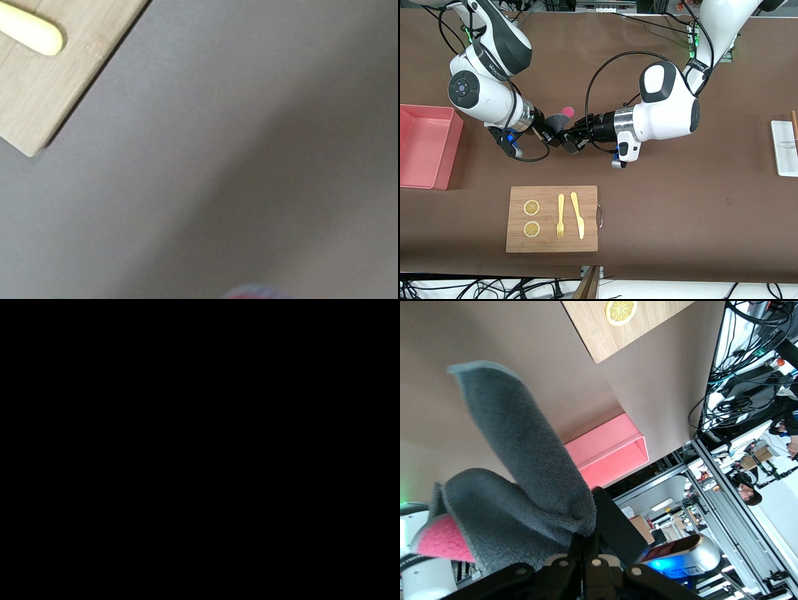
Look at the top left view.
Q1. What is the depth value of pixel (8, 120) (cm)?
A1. From the lens, pixel (8, 120) is about 40.5cm away.

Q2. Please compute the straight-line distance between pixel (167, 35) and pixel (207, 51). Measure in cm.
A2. The direct distance between pixel (167, 35) and pixel (207, 51) works out to 3.0cm.

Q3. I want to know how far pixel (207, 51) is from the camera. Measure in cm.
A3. In this image, the depth of pixel (207, 51) is roughly 37.9cm.

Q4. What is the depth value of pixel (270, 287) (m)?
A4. The camera sees pixel (270, 287) at a depth of 0.432m.

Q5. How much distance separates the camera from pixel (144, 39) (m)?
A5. Relative to the camera, pixel (144, 39) sits at a depth of 0.384m.

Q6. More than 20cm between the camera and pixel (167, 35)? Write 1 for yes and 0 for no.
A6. 1

